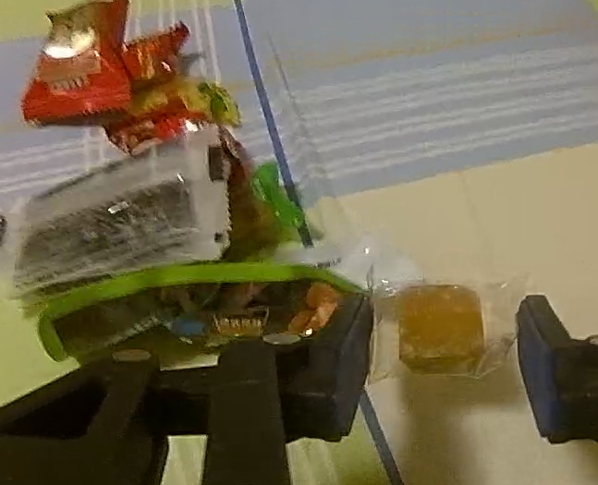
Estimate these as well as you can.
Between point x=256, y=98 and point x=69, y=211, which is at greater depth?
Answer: point x=256, y=98
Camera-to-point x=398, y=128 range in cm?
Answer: 27 cm
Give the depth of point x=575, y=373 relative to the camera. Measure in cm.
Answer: 10 cm
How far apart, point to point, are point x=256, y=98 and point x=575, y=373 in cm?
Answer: 21 cm
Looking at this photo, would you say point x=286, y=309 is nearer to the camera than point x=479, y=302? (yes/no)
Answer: no
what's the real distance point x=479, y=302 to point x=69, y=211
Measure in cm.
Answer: 14 cm
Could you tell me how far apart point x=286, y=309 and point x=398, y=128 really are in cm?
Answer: 10 cm
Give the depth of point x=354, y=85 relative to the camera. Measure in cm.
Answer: 29 cm
